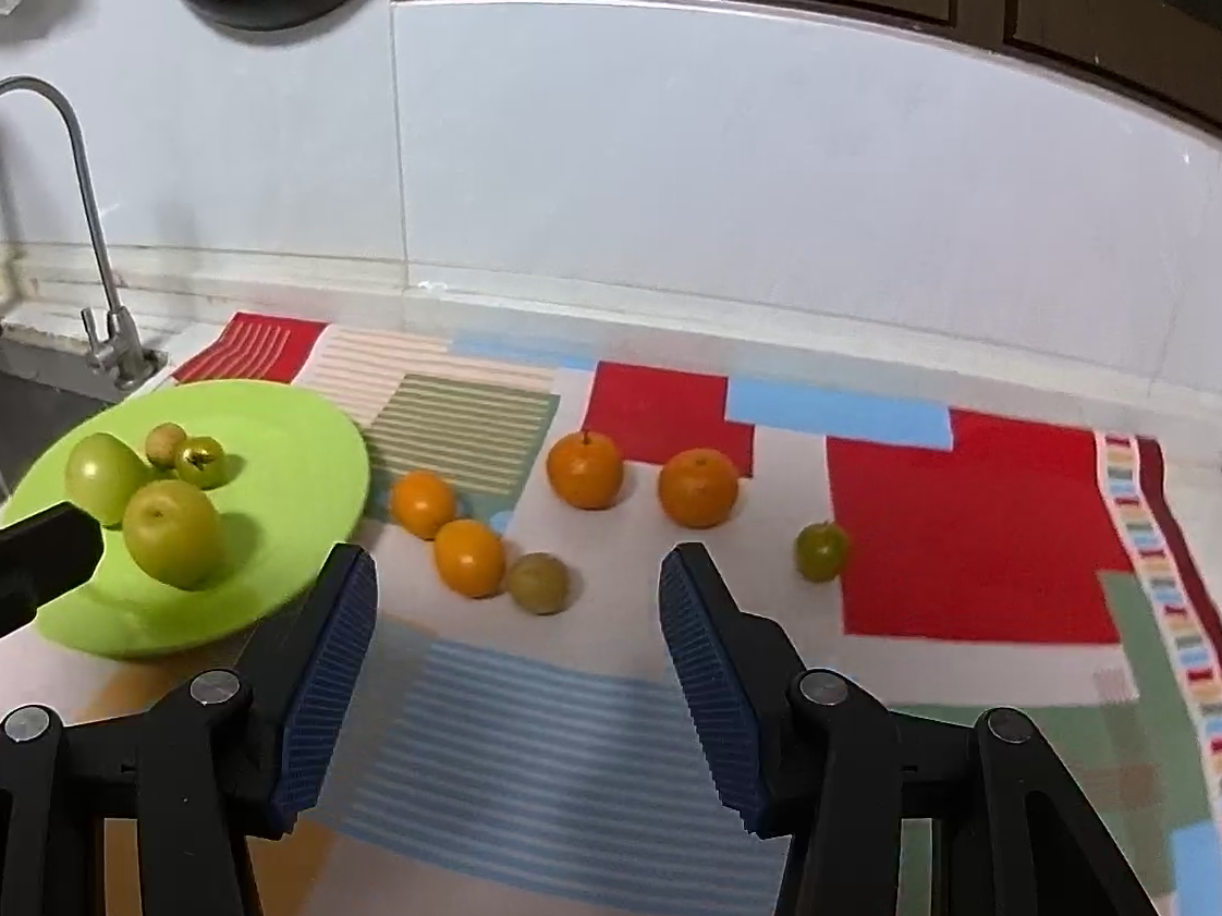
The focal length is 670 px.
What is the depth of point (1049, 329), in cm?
36.0
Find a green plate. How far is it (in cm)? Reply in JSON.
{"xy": [302, 444], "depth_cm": 37.3}
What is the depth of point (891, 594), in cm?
28.4
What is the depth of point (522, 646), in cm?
27.2
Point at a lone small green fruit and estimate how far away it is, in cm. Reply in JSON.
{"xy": [819, 550], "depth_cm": 28.9}
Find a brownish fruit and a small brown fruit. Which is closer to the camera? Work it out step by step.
Brownish fruit: at (540, 581), depth ~ 27.9 cm
Small brown fruit: at (166, 441), depth ~ 35.2 cm
Depths: 27.9 < 35.2
Answer: brownish fruit
